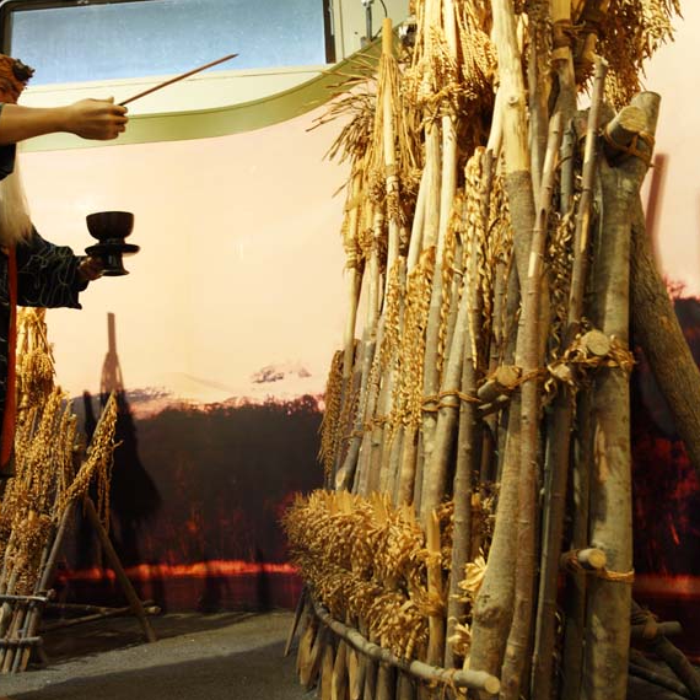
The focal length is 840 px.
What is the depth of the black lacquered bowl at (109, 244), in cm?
229.5
